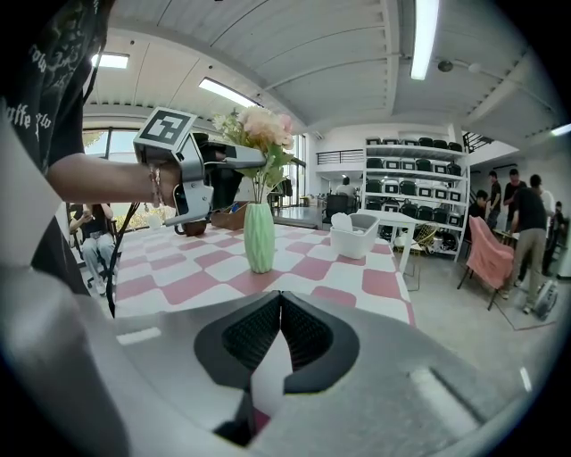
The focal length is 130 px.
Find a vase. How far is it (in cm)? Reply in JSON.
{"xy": [259, 236], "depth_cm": 21.5}
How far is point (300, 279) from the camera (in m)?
0.22
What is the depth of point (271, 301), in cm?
8.7
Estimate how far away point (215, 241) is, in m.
0.40
